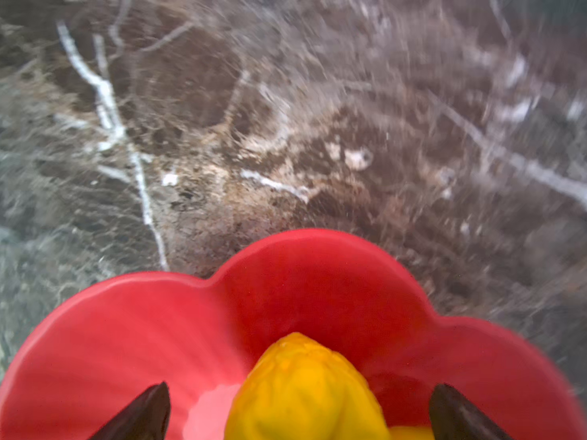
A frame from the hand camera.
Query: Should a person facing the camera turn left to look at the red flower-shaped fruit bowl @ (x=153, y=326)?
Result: No
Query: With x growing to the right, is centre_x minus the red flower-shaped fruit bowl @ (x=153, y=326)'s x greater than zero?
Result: Yes
